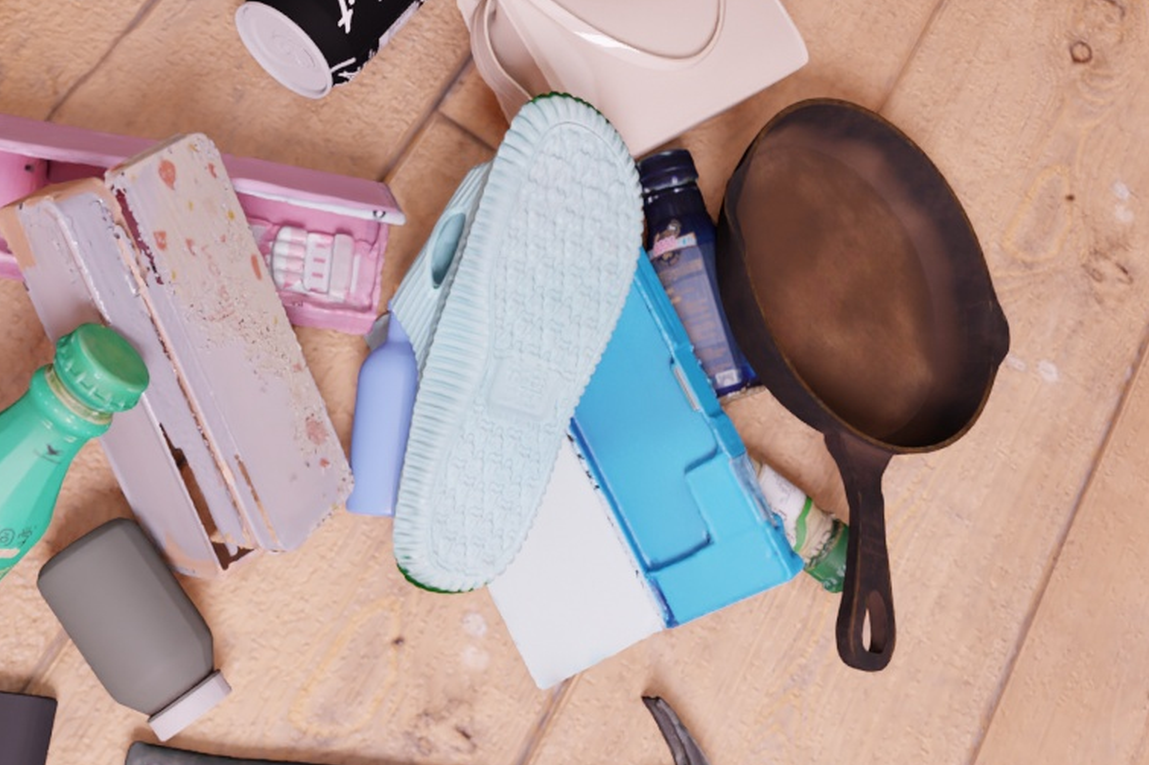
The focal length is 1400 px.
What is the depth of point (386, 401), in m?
0.76
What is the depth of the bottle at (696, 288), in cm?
86.1
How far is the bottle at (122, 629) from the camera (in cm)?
72.0
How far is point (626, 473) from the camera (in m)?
0.79
